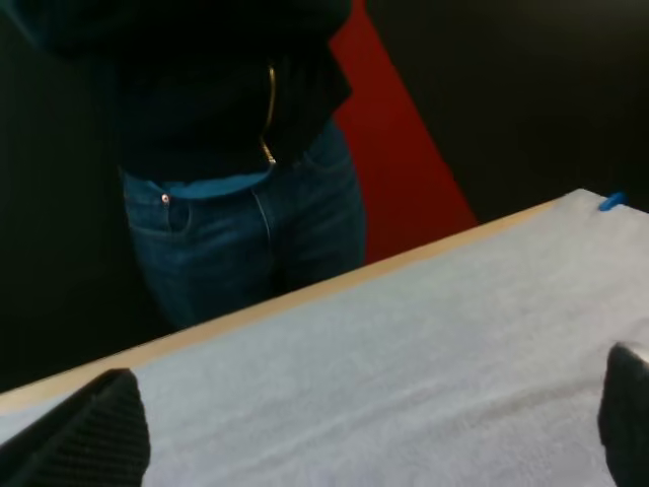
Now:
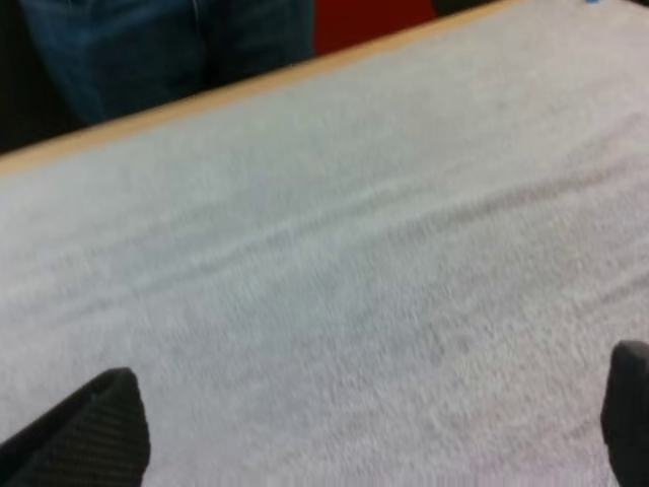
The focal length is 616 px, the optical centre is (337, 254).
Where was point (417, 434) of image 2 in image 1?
out of view
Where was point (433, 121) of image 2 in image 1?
[466, 323]
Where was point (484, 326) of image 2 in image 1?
out of view
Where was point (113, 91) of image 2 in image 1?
[199, 298]
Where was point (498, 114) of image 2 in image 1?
[522, 317]
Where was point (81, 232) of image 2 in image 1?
[171, 427]
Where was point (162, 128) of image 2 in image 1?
[238, 330]
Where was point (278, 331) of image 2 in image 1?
out of view
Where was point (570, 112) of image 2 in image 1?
[585, 315]
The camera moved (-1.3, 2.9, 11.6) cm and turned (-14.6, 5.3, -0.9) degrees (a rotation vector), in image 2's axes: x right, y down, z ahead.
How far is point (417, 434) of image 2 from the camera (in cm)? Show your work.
Same point in image 1: out of view, so can't triangulate
Depth ≈ 36.8 cm
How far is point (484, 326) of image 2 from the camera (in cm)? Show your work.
Same point in image 1: out of view, so can't triangulate
Depth ≈ 42.4 cm
